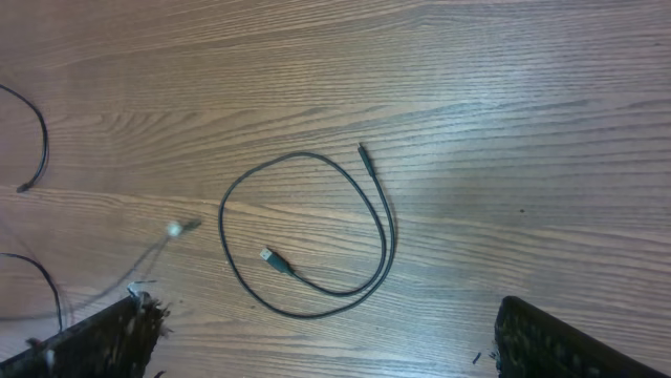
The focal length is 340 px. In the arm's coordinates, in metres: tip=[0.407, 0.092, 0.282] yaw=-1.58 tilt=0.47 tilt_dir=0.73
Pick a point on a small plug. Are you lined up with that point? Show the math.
Small plug: pixel (274, 258)
Where the gripper would land: (421, 199)
Gap right in the image ~ -0.178 m
Gap up in the image ~ -0.083 m
Image right, in the arm's axes = (cos(yaw), sin(yaw)) = (cos(-1.58), sin(-1.58)) = (-0.009, -1.000)
Image up, in the arm's axes = (-sin(yaw), cos(yaw)) = (1.000, -0.009)
Move = gap right * image right + gap up * image up = -0.178 * (-0.009, -1.000) + (-0.083) * (1.000, -0.009) = (-0.081, 0.179) m
Goal = tip + move = (0.407, 0.092) + (-0.081, 0.179) = (0.326, 0.271) m
Length of the move = sqrt((-0.081)**2 + 0.179**2) = 0.196 m
Lined up (within 0.02 m)? 0.196 >= 0.02, so no
